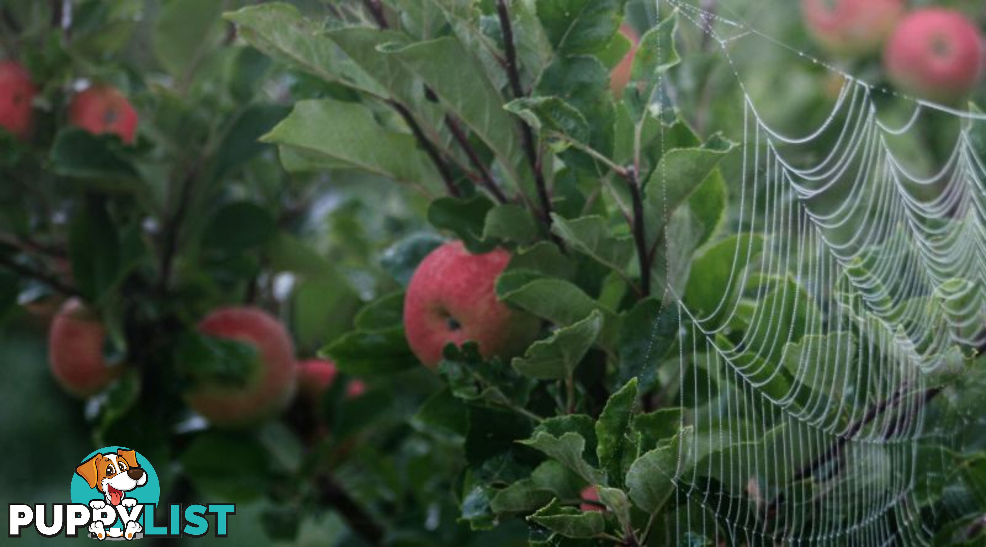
**Question:** Work out how long the green leaf at <354, 140> is. Measure in cm. Format: JSON
**Answer:** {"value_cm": 9.0}

**Question:** Does the ripe red apple at <462, 306> measure wider than 11 centimetres across? Format: JSON
**Answer:** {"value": false}

**Question:** Give me the depth of the ripe red apple at <462, 306>. Measure in cm. Format: JSON
**Answer:** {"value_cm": 115.5}

